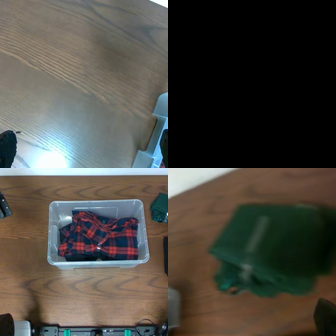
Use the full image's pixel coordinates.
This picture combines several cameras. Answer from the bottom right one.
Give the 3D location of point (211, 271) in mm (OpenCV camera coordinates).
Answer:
(-74, 36, 311)

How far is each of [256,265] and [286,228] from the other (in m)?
0.063

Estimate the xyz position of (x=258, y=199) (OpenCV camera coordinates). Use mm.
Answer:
(11, -101, 333)

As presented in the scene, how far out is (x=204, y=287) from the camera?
0.305 metres

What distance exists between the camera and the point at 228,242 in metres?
0.261

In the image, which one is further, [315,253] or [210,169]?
[210,169]

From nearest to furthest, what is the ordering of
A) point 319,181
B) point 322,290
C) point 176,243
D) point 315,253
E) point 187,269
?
point 315,253 < point 322,290 < point 319,181 < point 187,269 < point 176,243

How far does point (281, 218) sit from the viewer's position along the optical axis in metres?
0.250

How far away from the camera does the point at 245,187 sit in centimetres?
35.2

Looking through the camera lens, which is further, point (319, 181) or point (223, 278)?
point (319, 181)

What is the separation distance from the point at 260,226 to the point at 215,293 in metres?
0.137

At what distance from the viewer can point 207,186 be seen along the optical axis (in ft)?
1.289

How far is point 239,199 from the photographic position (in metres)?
0.348

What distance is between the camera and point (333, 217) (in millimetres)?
247

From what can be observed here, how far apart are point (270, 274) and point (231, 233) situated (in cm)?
9.0

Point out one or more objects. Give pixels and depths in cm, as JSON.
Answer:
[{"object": "folded green garment", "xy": [278, 249], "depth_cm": 23.0}]

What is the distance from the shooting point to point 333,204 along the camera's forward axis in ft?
0.928

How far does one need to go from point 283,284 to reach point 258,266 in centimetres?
4.1
